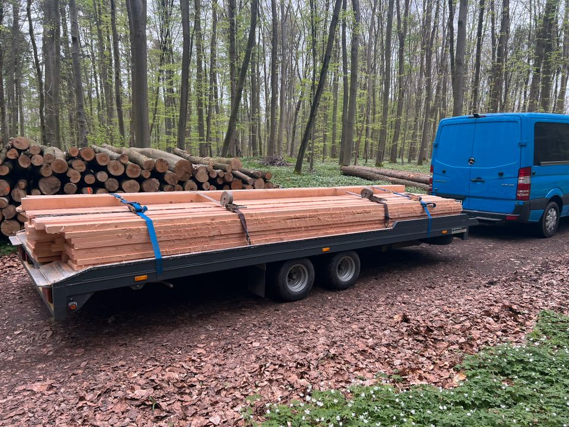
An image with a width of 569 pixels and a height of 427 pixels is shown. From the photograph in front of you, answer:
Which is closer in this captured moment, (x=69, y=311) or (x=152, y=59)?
(x=69, y=311)

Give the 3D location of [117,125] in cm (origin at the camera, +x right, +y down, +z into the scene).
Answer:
(-1384, -727, 3192)

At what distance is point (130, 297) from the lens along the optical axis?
5.47 metres

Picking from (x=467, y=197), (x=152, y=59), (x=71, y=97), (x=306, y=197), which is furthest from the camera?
(x=152, y=59)

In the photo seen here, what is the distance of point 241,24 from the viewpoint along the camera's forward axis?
23766mm

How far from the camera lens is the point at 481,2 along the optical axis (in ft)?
75.9

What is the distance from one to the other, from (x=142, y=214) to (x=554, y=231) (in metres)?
10.2

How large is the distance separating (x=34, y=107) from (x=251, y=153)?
20.2 metres

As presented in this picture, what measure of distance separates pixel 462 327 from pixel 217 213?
134 inches

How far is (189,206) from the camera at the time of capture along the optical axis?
543 cm

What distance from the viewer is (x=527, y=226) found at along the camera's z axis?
10273 millimetres

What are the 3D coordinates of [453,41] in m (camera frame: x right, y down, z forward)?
(9.23, -9.39, 21.06)

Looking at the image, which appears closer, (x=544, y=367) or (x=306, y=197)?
(x=544, y=367)

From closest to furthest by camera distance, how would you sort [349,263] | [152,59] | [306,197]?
[349,263]
[306,197]
[152,59]

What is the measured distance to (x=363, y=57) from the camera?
37812 mm

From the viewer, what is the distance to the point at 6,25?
2153 cm

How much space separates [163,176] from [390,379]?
731 centimetres

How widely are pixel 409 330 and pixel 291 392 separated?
194cm

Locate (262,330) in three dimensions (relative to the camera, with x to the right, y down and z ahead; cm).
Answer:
(-27, 140, 463)

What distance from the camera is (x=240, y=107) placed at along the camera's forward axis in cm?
3606

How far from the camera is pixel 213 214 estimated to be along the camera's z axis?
4812 mm

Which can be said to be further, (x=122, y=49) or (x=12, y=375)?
(x=122, y=49)

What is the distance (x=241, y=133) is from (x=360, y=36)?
65.1ft
